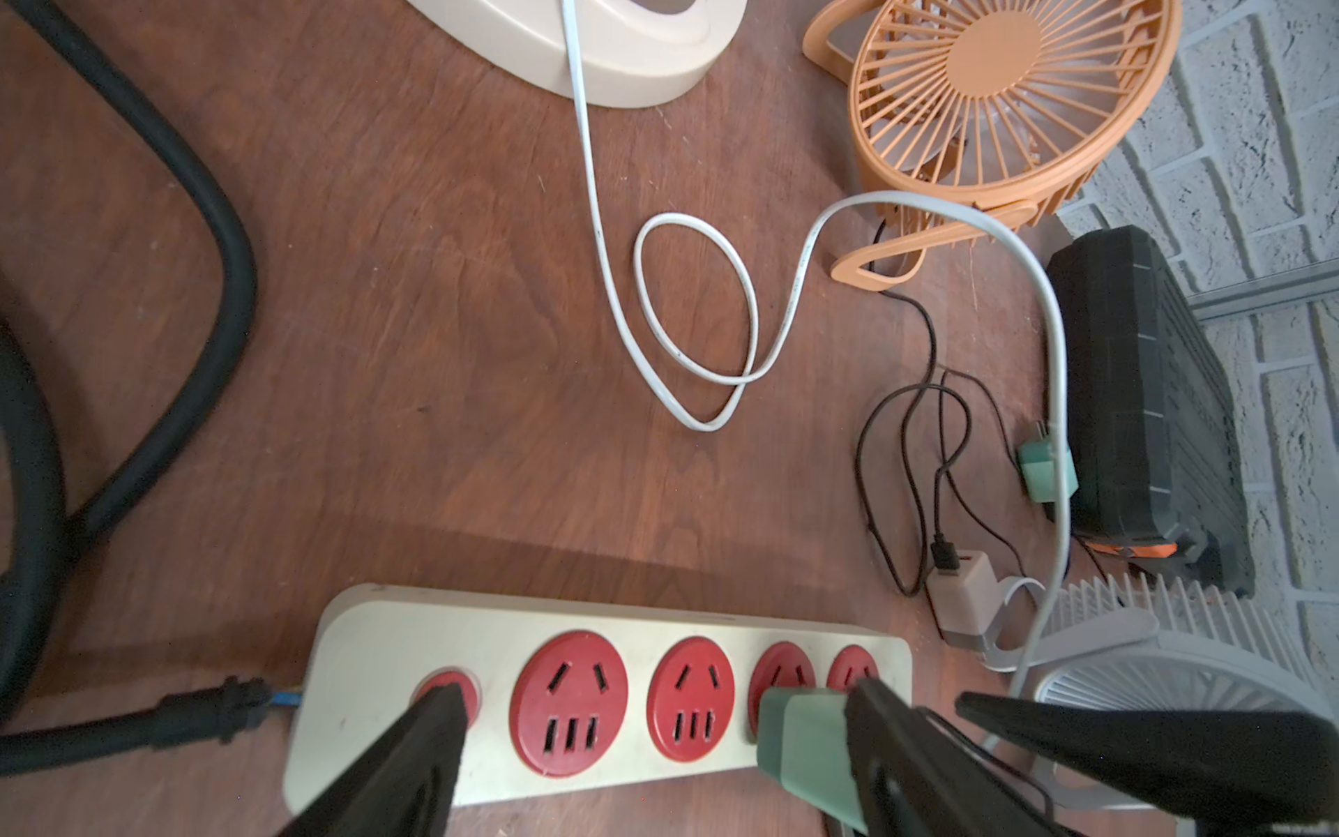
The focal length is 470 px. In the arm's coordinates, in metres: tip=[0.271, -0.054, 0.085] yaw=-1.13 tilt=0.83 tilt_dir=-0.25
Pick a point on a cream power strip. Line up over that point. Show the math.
Cream power strip: at (616, 695)
Where the gripper would land: (570, 643)
Gap right in the image ≈ 0.014 m
Gap up in the image ≈ -0.017 m
Image right, in the arm's axes = (cos(yaw), sin(yaw)) = (cos(-1.13), sin(-1.13)) = (0.427, -0.904)
Image up, in the arm's axes = (-sin(yaw), cos(yaw)) = (0.904, 0.427)
Move = gap right × image right + gap up × image up = 0.014 × (0.427, -0.904) + (-0.017) × (0.904, 0.427) = (-0.009, -0.020) m
Target = tip + move = (0.271, -0.054) + (-0.009, -0.020) = (0.262, -0.074) m
Length of the move = √((-0.009)² + (-0.020)²) = 0.022 m
Lined up before moving (within 0.02 m)? 0.022 ≥ 0.02, so no
